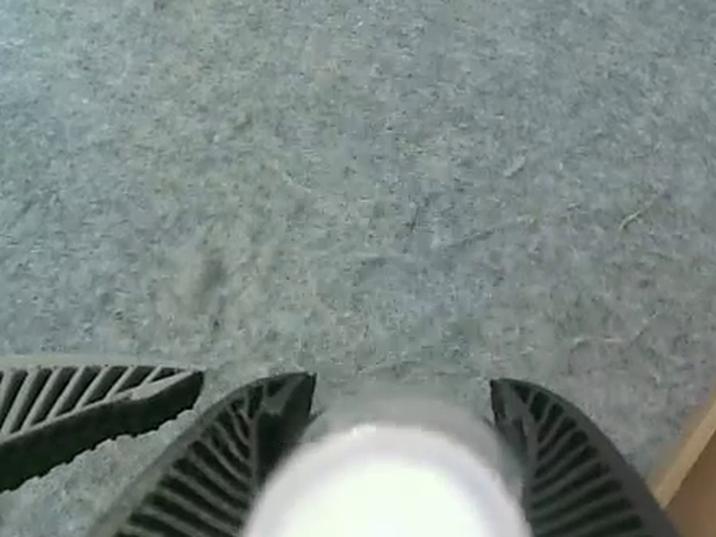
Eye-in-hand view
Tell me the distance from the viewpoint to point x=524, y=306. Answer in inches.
14.0

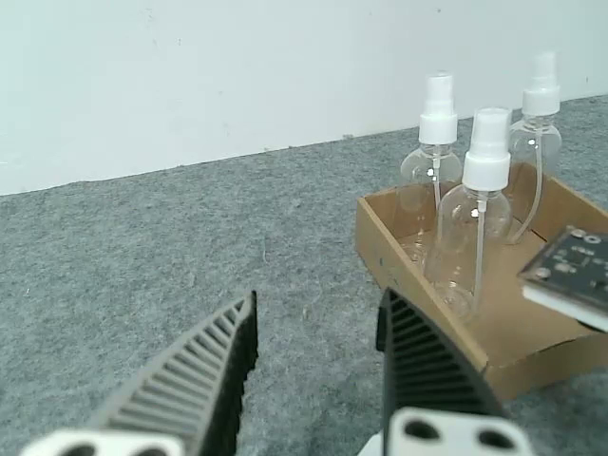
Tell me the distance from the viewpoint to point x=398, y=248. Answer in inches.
9.8

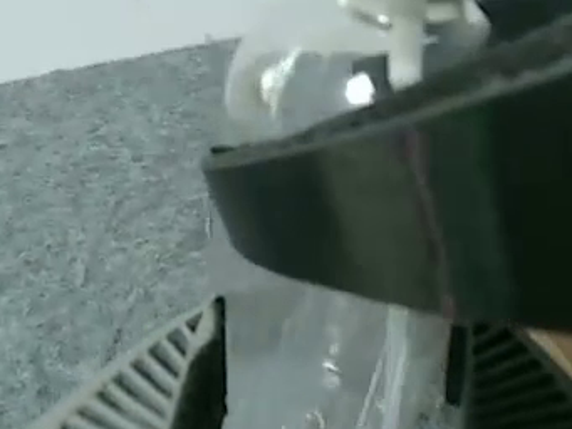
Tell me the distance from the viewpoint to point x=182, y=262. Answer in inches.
11.9

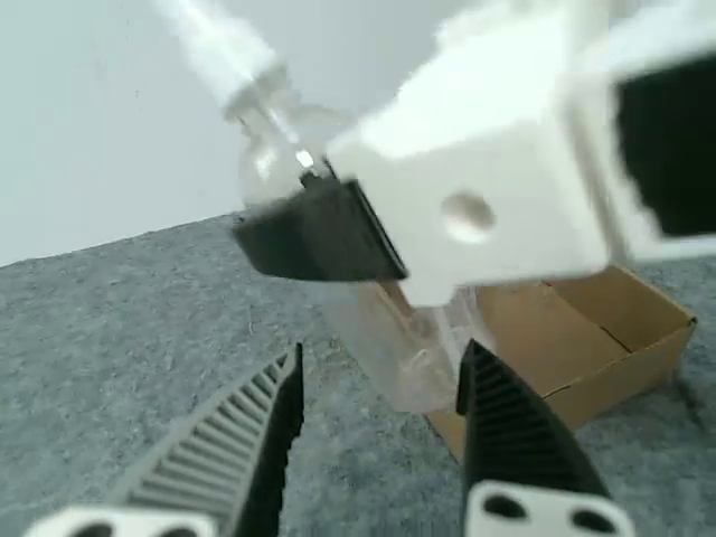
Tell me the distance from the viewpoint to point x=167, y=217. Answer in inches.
17.4

